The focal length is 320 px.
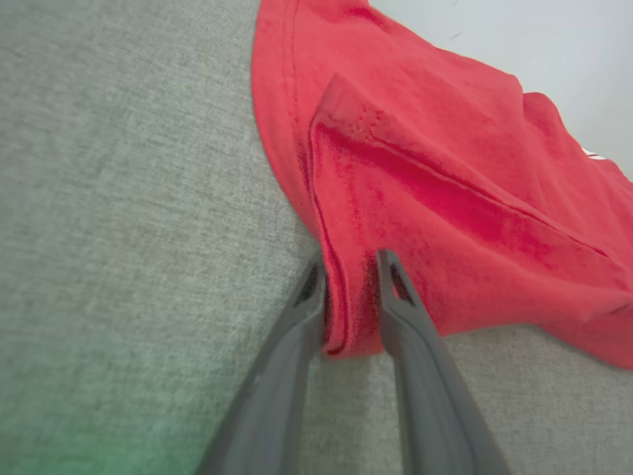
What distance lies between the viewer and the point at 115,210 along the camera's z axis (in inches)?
3.26

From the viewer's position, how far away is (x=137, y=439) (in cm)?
6.8

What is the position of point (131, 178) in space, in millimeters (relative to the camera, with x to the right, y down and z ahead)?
(-48, -16, 88)

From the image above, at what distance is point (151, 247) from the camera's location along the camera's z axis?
0.273 feet

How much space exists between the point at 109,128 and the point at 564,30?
0.660 meters

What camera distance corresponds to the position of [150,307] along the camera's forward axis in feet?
0.256

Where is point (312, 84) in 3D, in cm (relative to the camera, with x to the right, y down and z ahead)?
(-0.2, -6.4, 13.4)

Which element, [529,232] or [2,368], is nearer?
[2,368]

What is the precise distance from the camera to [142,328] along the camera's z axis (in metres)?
0.076

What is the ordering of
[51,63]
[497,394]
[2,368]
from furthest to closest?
[497,394], [51,63], [2,368]

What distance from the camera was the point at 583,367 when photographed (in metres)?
0.143

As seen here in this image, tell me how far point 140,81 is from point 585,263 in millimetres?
210

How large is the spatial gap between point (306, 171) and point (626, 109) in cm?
80.2

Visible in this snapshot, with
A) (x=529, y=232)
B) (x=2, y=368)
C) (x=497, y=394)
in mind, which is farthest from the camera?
(x=529, y=232)

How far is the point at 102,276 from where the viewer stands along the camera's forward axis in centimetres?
7.6

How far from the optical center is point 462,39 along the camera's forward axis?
1.579 ft

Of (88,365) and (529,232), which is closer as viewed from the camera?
(88,365)

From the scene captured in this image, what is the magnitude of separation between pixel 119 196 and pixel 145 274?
0.84 inches

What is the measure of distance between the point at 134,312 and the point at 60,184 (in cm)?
3.6

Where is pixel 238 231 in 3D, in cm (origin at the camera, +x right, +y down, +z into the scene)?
(-2.2, -0.2, 9.4)

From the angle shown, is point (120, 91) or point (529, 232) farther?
point (529, 232)

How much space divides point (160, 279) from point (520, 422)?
13.2cm

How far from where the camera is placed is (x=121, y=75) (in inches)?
3.92
